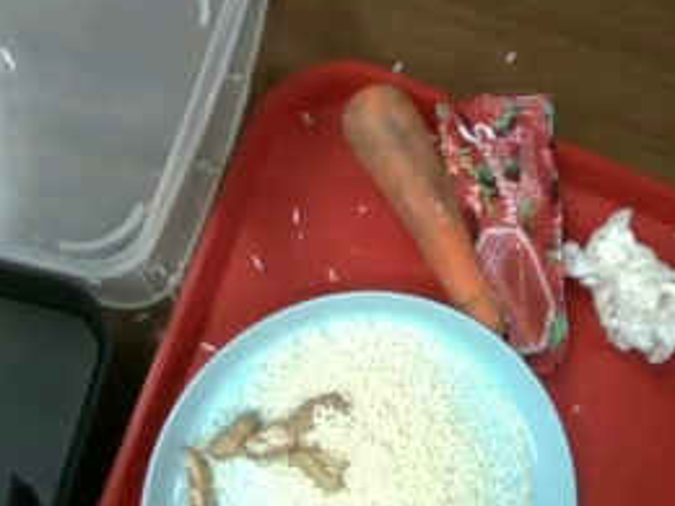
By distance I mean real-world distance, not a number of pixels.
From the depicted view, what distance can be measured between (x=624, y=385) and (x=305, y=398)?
156 mm

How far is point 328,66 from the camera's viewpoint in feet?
1.292

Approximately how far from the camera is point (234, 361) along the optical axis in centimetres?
37.0

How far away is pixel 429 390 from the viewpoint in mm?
380

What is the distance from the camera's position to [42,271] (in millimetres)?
346

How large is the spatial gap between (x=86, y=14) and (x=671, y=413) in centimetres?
33.3

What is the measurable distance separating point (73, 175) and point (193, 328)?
3.31 inches

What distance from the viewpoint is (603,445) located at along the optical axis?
0.393 meters

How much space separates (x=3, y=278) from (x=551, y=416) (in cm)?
23.4

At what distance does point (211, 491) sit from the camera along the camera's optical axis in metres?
0.362

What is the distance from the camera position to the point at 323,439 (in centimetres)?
37.0

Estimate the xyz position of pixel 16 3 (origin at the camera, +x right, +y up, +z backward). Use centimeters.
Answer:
(-13.7, 10.9, -39.4)

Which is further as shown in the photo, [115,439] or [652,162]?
[652,162]

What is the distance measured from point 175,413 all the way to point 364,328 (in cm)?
8.7

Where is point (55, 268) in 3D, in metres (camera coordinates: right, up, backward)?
(-0.114, -0.006, -0.371)

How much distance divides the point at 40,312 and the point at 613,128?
28.5cm

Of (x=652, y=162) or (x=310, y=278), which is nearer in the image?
(x=310, y=278)

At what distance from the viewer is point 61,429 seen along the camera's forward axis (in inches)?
14.24

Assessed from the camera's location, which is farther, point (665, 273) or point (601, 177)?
point (601, 177)

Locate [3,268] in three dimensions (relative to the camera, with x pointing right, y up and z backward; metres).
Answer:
(-0.124, -0.006, -0.345)

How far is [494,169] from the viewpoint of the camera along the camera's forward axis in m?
0.393
